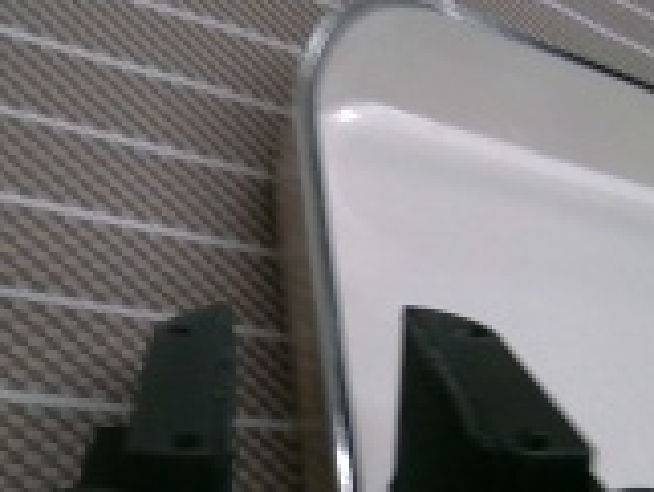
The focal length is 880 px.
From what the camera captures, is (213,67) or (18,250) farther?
(213,67)

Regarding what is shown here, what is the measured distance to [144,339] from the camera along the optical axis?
11.1cm

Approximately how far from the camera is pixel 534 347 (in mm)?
152

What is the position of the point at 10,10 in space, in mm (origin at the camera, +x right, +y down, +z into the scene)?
(-44, -32, 121)

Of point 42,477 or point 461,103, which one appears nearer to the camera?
point 42,477

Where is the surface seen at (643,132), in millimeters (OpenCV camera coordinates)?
(61, -22, 181)

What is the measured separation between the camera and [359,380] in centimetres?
13.0

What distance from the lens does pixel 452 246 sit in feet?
0.499

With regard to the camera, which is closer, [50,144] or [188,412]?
[188,412]

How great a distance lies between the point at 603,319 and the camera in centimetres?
16.8

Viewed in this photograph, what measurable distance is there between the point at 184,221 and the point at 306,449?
0.037 metres

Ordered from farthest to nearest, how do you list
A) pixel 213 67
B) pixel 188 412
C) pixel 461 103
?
pixel 461 103
pixel 213 67
pixel 188 412

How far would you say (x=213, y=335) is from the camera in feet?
0.290

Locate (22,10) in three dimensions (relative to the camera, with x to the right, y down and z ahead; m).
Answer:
(-0.042, -0.033, 0.122)

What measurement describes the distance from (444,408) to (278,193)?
0.183 ft

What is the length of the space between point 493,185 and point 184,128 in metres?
0.062

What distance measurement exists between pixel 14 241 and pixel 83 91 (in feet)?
0.087

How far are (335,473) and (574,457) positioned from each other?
0.024 meters

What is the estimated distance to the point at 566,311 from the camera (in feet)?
0.535

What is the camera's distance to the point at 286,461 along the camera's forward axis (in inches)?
4.56

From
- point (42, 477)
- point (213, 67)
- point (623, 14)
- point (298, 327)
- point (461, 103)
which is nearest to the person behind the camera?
point (42, 477)

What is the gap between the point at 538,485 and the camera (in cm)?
7.3

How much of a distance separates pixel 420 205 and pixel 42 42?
6.6 centimetres
